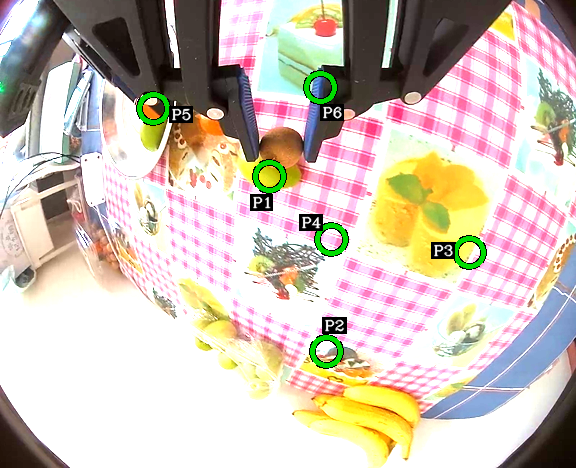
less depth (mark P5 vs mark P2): Mark P5
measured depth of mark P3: 5.8 inches
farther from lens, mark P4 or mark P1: Mark P4
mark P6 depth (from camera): 2.6 inches
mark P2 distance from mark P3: 8.5 inches
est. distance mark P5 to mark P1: 4.4 inches
